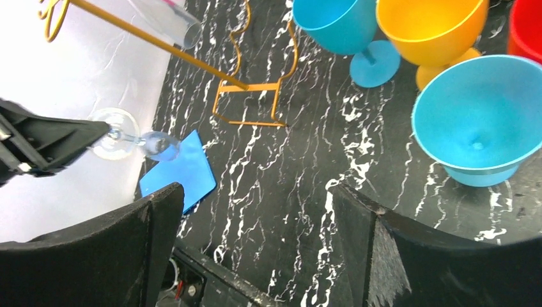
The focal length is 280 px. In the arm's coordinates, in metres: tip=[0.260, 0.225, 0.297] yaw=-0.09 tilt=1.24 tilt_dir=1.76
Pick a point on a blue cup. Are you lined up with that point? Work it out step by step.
Blue cup: at (477, 113)
Going straight down, the gripper lands at: (396, 213)
Error right in the picture ≈ 0.105 m
Error up in the picture ≈ 0.081 m
Picture right, in the arm's axes = (cos(yaw), sin(yaw)) = (cos(-0.09), sin(-0.09)) = (0.996, -0.090)
Picture up, in the arm's axes = (-sin(yaw), cos(yaw)) = (0.090, 0.996)
Move = error right × picture right + error up × picture up = 0.105 × (0.996, -0.090) + 0.081 × (0.090, 0.996) = (0.112, 0.071) m
Goal = tip + move = (0.260, 0.225) + (0.112, 0.071) = (0.372, 0.296) m
Length of the move = √(0.112² + 0.071²) = 0.133 m
Lined up (within 0.02 m)? 0.133 ≥ 0.02, so no
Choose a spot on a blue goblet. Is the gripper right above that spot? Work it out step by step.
Blue goblet: at (337, 22)
Going straight down, the gripper lands at: (396, 213)
Error right in the picture ≈ 0.010 m, ignoring height (the point only appears left of the landing spot because of the viewpoint)
Error up in the picture ≈ 0.183 m
Picture right, in the arm's axes = (cos(yaw), sin(yaw)) = (cos(-0.09), sin(-0.09)) = (0.996, -0.090)
Picture up, in the arm's axes = (-sin(yaw), cos(yaw)) = (0.090, 0.996)
Move = error right × picture right + error up × picture up = 0.010 × (0.996, -0.090) + 0.183 × (0.090, 0.996) = (0.026, 0.181) m
Goal = tip + move = (0.260, 0.225) + (0.026, 0.181) = (0.286, 0.406) m
Length of the move = √(0.026² + 0.181²) = 0.183 m
Lined up (within 0.02 m)? 0.183 ≥ 0.02, so no
